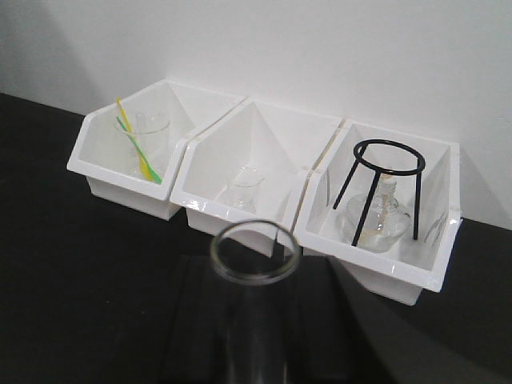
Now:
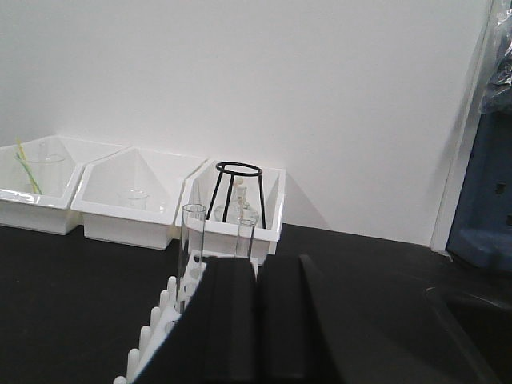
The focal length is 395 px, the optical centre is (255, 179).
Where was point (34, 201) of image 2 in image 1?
[133, 186]
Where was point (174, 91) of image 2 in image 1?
[304, 25]
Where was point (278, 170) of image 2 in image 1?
[447, 145]
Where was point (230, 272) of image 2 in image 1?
on the gripper
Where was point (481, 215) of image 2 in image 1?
out of view
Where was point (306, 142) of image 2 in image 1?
[500, 105]
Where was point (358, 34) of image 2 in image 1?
out of view
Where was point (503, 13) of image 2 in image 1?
out of view
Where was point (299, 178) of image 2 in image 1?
[478, 157]
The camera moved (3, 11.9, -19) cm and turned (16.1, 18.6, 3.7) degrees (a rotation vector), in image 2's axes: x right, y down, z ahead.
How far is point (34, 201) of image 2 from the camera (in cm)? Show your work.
In image 1: (133, 186)
Lens distortion: small
Without the rotation = (133, 186) rotated by (-16.1, -18.6, -3.7) degrees = (-37, 329)
Parallax in y = 329 - 201 = 128 px
Pixels from centre = 329 - 179 = 150 px
Depth = (focal length * move down - pixels from centre * move ahead) / parallax = (395 * 11.9 - 150 * (-19)) / 128 = (4700.5 - (-2850)) / 128 = 7550.5 / 128 = 59.0 cm
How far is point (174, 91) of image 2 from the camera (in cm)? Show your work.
In image 1: (304, 25)
Lens distortion: small
Without the rotation = (304, 25) rotated by (-16.1, -18.6, -3.7) degrees = (169, 144)
Parallax in y = 144 - 91 = 53 px
Pixels from centre = 144 - 179 = -35 px
Depth = (focal length * move down - pixels from centre * move ahead) / parallax = (395 * 11.9 - (-35) * (-19)) / 53 = (4700.5 - 665) / 53 = 4035.5 / 53 = 76.1 cm
